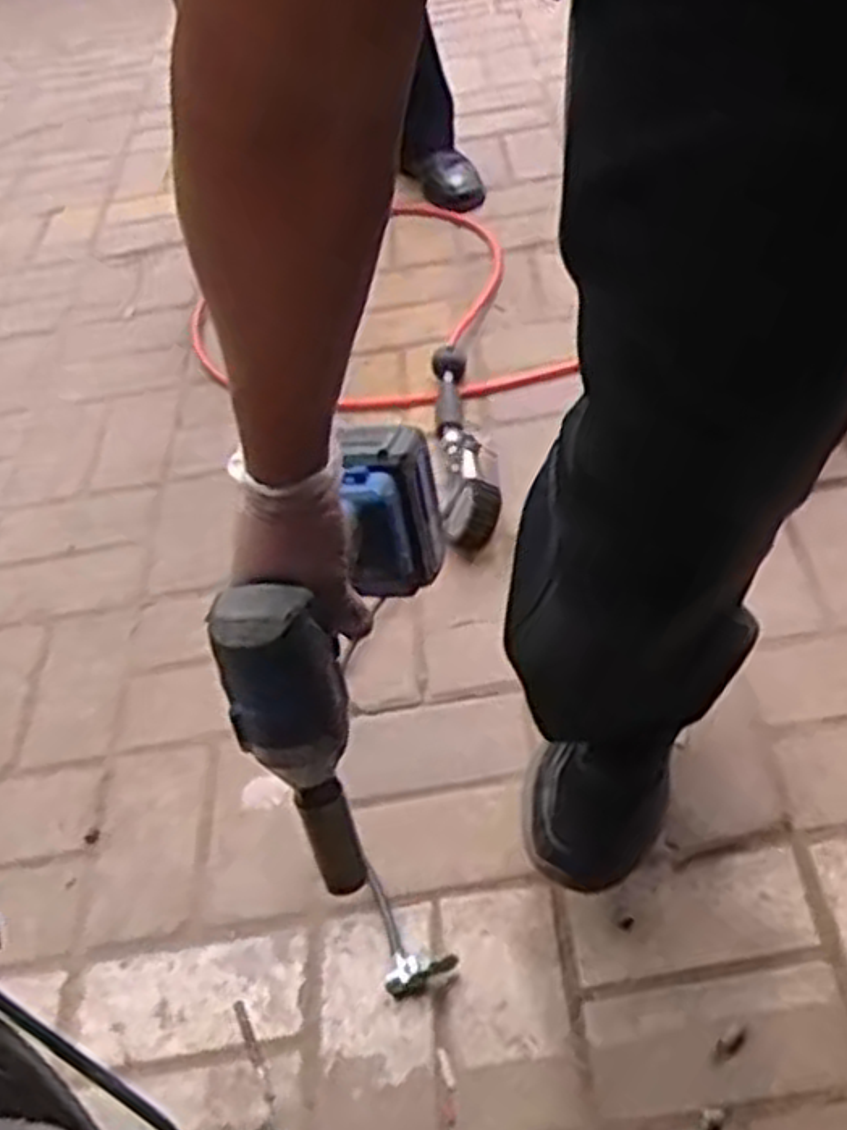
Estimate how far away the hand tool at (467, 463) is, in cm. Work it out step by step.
Edge pixels: (451, 344), (471, 557)
Real size across the line of sight ≈ 24.5 cm
Apparent size = √((471 − 451)² + (557 − 344)²) = 214 px
Focal length ≈ 1090 px
Depth = focal length × real size ÷ apparent size = 1090 × 24.5 ÷ 214 = 124.8 cm
